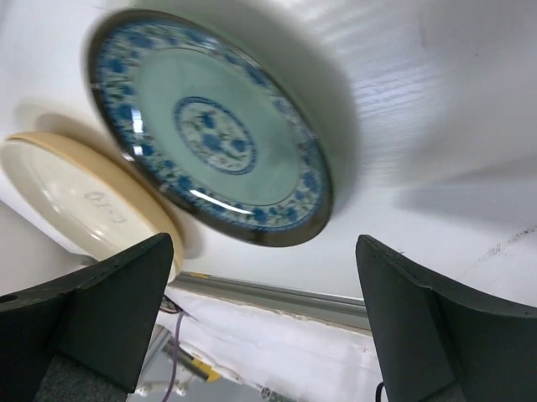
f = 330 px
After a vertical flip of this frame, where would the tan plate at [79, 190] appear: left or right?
left
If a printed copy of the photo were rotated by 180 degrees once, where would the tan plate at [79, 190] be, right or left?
right
